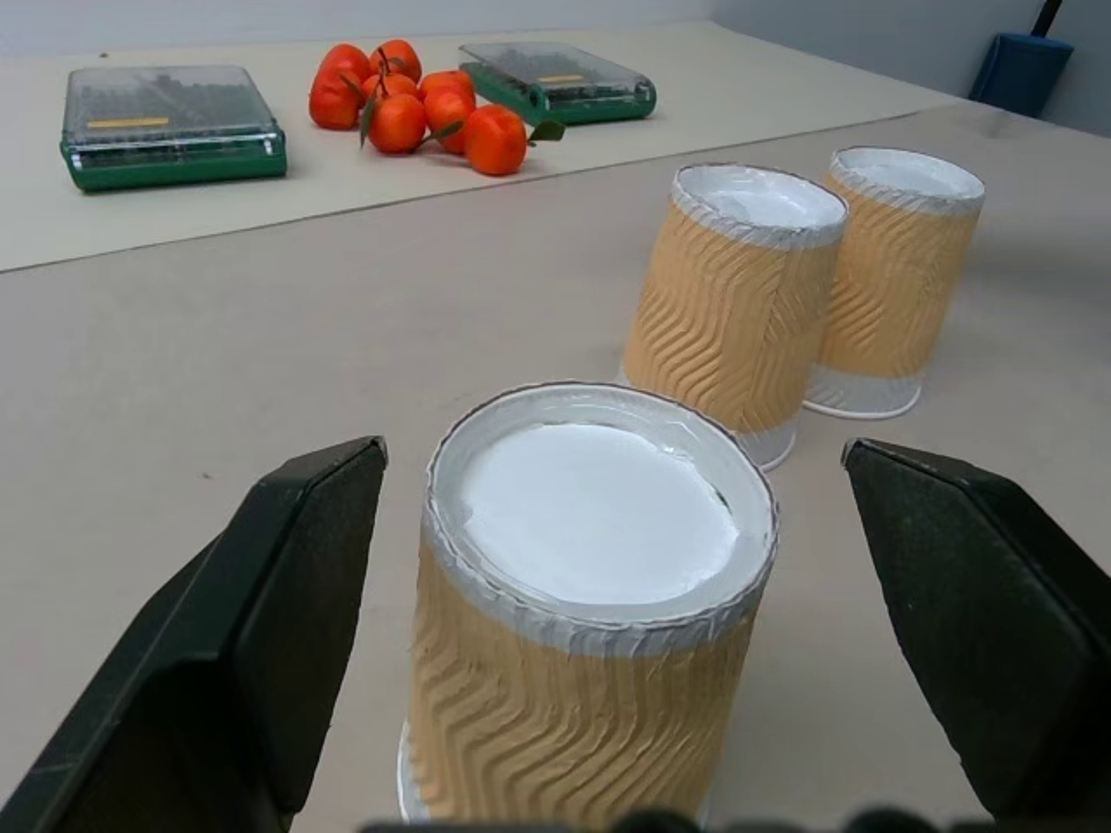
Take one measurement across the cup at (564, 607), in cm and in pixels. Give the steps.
True size ≈ 5.4 cm
Edge pixels: (418, 593), (751, 626)
Apparent size = √((751 − 418)² + (626 − 593)²) = 335 px
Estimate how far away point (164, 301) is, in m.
0.291
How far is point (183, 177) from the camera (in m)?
0.378
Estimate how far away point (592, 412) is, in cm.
12.2
